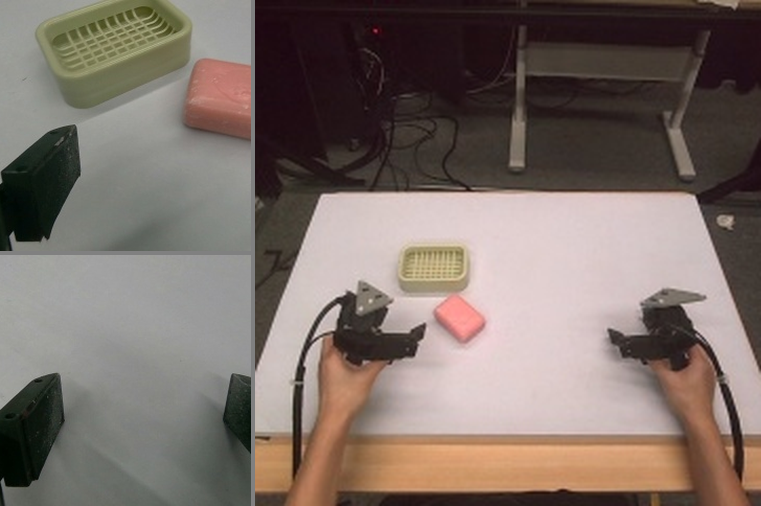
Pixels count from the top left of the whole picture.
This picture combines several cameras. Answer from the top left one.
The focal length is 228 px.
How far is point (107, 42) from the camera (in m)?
0.21
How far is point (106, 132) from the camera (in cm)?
17.4
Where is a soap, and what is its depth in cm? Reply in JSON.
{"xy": [243, 97], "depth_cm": 15.1}
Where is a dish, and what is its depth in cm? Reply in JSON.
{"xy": [114, 48], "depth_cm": 19.9}
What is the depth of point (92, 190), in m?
0.15
